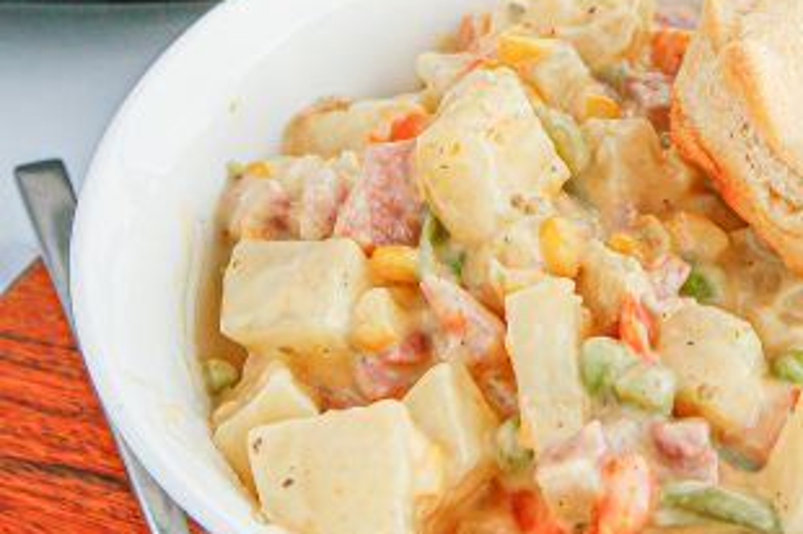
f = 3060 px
the camera and the green bean piece at [721, 506] less than 21 cm apart? Yes or no?
no
Tell me the distance between the green bean piece at [721, 506] and the spot at pixel [480, 330].
4.7 cm
Quick one: depth of the spot at pixel [628, 94]?
50.4 cm
What is the distance between the camera and the spot at pixel [268, 294]?
46.4 cm
